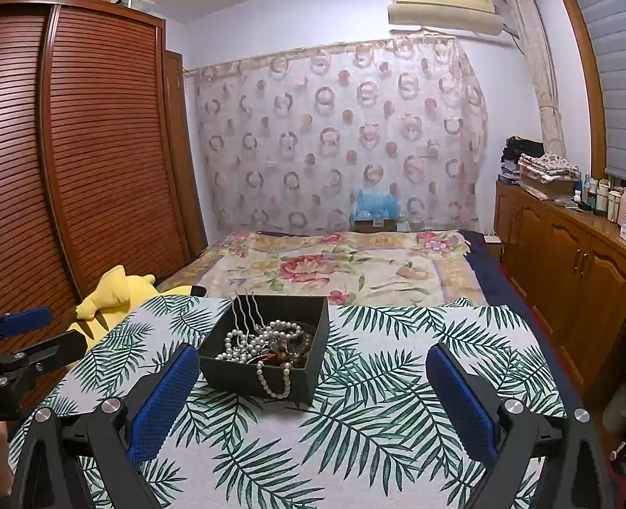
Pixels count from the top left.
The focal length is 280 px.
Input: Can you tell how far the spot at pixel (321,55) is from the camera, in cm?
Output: 175.8cm.
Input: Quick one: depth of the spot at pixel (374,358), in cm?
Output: 31.9cm.
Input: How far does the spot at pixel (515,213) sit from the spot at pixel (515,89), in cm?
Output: 103.2cm.
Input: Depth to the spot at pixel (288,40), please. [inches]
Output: 69.4in.
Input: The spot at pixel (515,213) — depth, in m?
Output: 1.554m.
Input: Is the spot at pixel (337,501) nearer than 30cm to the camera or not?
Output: Yes.
